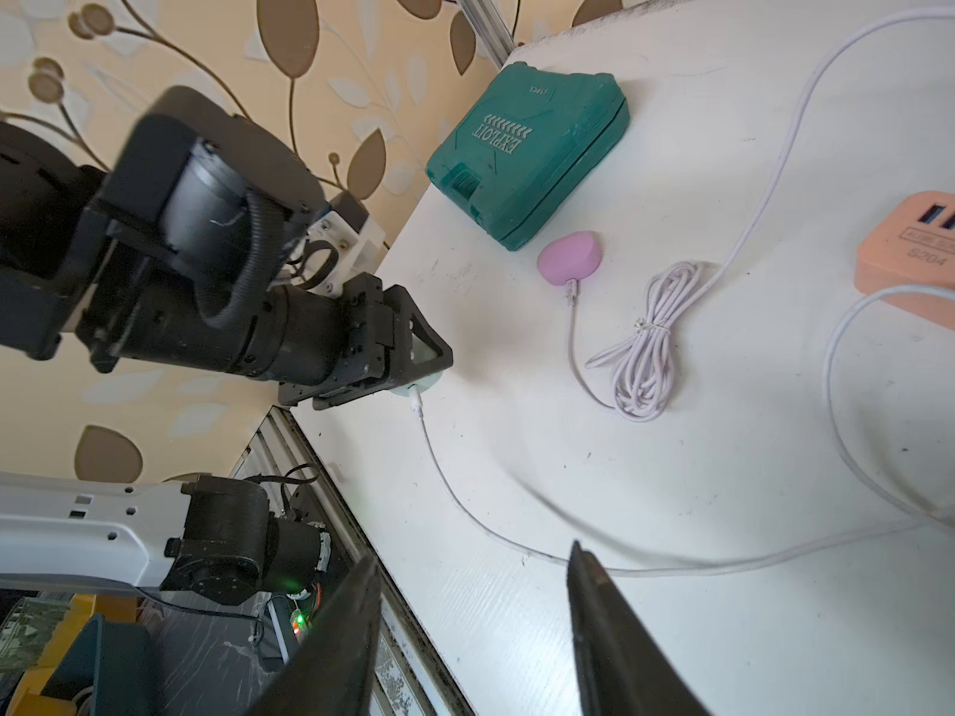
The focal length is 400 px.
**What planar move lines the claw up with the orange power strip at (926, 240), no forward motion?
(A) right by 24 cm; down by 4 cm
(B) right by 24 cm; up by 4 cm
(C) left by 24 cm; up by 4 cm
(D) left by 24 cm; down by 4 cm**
(B)

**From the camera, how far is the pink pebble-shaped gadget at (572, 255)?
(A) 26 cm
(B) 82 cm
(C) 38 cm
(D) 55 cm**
(C)

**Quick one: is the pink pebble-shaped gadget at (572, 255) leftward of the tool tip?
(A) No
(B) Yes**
(A)

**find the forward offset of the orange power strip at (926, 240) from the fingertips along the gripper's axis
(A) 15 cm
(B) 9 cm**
(A)

